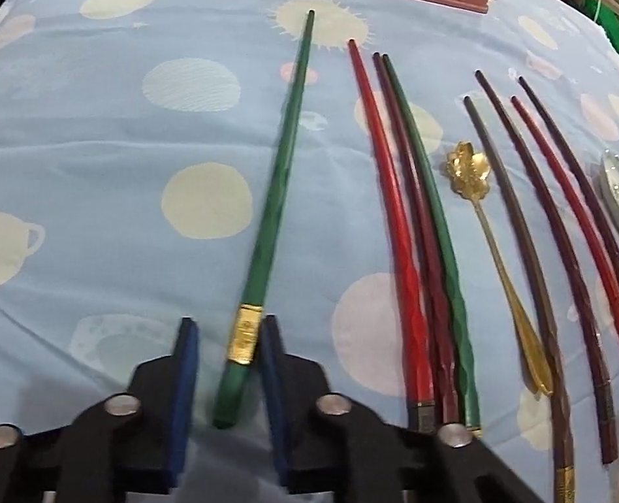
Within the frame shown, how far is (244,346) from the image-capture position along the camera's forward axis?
0.409 feet

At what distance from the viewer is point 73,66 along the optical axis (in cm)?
17.0

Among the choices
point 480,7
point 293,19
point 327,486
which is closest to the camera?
point 327,486

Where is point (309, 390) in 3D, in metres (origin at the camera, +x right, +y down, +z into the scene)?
(0.001, 0.032, 0.089)

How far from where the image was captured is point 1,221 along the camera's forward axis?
0.406 feet

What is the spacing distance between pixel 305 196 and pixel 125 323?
0.083 metres

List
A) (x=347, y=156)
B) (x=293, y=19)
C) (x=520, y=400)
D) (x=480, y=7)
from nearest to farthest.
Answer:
(x=520, y=400)
(x=347, y=156)
(x=293, y=19)
(x=480, y=7)

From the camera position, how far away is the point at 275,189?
0.157 meters

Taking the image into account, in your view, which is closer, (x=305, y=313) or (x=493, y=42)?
(x=305, y=313)

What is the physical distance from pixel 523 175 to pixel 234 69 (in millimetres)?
165

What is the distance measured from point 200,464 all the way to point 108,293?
6.5 cm

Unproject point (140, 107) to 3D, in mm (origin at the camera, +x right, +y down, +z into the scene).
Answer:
(-76, -66, 164)

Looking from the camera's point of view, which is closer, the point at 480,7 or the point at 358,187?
the point at 358,187

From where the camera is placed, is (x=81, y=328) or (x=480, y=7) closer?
(x=81, y=328)

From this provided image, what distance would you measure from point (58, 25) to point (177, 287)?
19.8 cm

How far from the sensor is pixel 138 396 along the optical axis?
3.10 inches

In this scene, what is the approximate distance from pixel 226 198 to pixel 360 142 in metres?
0.069

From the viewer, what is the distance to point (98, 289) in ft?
0.402

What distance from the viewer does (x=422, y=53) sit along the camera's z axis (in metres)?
0.232

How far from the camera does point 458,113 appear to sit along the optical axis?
208 mm

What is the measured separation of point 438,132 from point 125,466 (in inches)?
7.72

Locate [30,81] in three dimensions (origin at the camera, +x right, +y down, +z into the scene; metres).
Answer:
(-0.144, -0.090, 0.160)

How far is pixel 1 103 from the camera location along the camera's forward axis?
0.150 m
